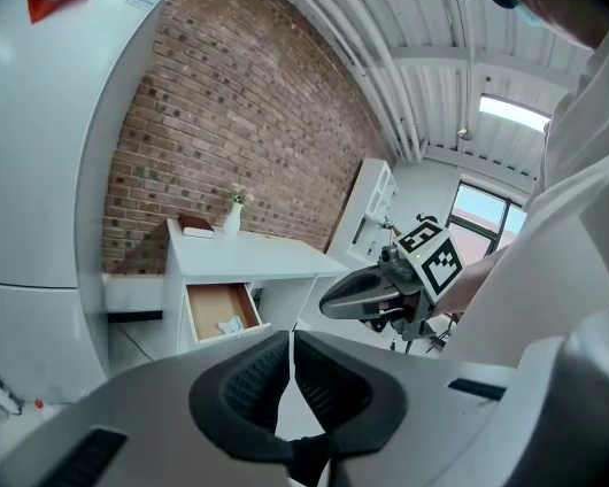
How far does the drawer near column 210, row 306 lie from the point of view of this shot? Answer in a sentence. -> From the viewpoint of this photo, the drawer near column 210, row 306 is 74.1 cm away.
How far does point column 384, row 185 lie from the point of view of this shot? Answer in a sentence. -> From the viewpoint of this photo, point column 384, row 185 is 222.4 cm away.
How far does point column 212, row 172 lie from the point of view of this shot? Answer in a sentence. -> From the viewpoint of this photo, point column 212, row 172 is 101.5 cm away.
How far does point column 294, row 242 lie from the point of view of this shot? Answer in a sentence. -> From the viewpoint of this photo, point column 294, row 242 is 173.2 cm away.
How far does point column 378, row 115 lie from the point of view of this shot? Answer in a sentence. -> From the viewpoint of this photo, point column 378, row 115 is 204.3 cm away.
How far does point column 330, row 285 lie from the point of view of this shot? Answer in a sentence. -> From the viewpoint of this photo, point column 330, row 285 is 157.2 cm away.
